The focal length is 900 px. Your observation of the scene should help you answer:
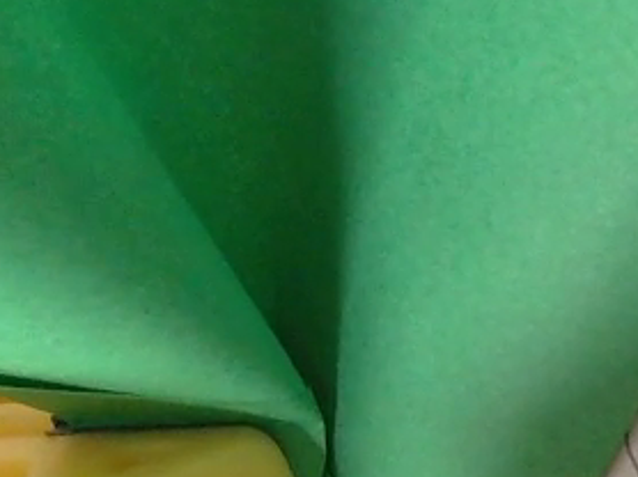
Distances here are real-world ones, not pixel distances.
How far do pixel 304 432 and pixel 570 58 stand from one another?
4.7 centimetres

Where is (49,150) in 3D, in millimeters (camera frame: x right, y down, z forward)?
(-19, -6, 70)

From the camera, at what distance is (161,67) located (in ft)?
0.268

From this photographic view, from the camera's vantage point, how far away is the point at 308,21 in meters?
0.081

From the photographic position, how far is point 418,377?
3.19 inches

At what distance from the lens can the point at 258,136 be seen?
0.086m

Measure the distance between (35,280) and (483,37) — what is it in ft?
0.127

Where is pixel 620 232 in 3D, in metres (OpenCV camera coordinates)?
(0.022, -0.001, 0.065)

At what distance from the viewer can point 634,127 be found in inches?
2.46

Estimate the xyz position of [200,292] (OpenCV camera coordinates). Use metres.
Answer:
(-0.010, 0.005, 0.080)

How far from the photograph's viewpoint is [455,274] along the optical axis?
76mm

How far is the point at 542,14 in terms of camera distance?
6.6 cm

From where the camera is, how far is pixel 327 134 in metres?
0.084

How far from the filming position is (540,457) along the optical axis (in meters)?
0.075

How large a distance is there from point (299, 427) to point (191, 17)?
1.56 inches

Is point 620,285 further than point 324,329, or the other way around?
point 324,329

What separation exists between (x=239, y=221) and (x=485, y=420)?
31 millimetres

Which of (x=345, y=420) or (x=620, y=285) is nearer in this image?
(x=620, y=285)
